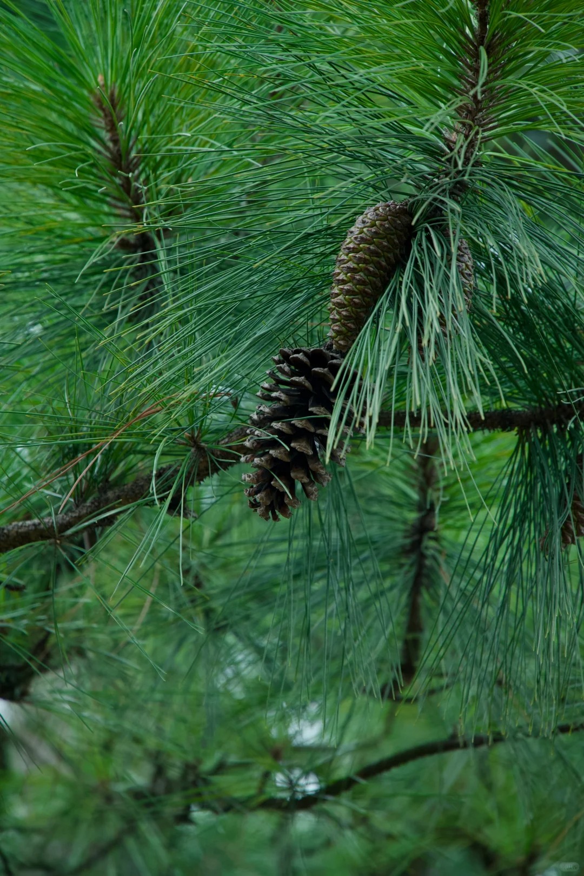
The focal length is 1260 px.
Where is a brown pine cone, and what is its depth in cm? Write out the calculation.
Position in the image: (292, 431)
Edges: (268, 519), (313, 349)
Size in the image = sqrt((313 - 268)^2 + (519 - 349)^2) = 176 px
Actual size ≈ 10.2 cm
Distance = focal length * actual size / size in the image = 1260 * 10.2 / 176 = 73.0 cm
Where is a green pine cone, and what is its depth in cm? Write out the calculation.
Position in the image: (367, 267)
Edges: (333, 348), (395, 202)
Size in the image = sqrt((395 - 333)^2 + (348 - 202)^2) = 159 px
Actual size ≈ 8.8 cm
Distance = focal length * actual size / size in the image = 1260 * 8.8 / 159 = 69.7 cm
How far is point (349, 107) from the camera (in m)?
0.726
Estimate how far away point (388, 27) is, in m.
0.677
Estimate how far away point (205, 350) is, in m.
0.730
